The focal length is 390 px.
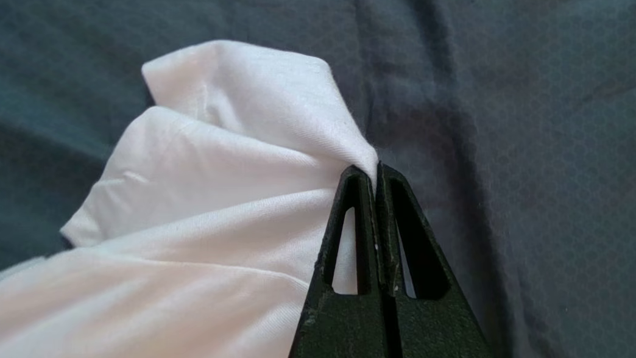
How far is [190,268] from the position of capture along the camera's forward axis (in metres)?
0.168

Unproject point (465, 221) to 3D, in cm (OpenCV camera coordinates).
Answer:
(8.2, 2.4, 21.4)

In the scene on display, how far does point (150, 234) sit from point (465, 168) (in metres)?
0.166

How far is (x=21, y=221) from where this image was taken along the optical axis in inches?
7.82

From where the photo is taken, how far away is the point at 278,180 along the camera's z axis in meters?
0.165

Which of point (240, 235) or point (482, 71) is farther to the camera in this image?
point (482, 71)

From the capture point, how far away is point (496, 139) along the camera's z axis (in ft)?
0.729

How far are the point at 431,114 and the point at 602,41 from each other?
0.131m

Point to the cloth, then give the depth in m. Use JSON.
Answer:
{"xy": [189, 212], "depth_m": 0.176}

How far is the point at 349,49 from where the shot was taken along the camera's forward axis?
22.0 cm

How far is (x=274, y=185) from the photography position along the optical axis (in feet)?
0.543

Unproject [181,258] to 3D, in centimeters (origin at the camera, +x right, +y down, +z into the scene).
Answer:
(-5.9, 3.4, 16.9)

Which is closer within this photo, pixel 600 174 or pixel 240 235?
pixel 240 235

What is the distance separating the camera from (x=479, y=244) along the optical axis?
21.3 cm

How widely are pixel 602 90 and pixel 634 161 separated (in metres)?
0.049

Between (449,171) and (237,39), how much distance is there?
138mm

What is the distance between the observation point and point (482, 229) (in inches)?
8.39
